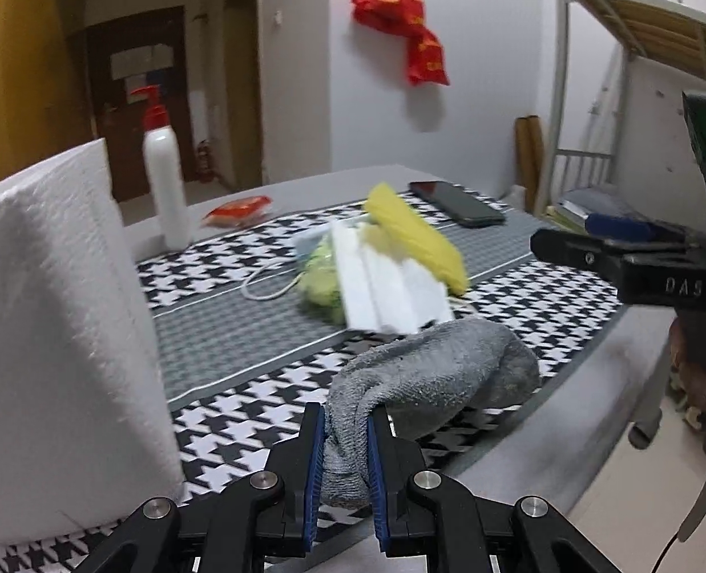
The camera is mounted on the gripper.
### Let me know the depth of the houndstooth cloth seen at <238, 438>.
0.181 m

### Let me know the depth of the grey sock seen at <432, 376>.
0.122 m

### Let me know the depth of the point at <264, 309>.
0.286 m

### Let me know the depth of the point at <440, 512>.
0.061 m

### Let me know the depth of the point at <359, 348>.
0.248 m

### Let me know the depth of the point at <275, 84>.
1.677 m

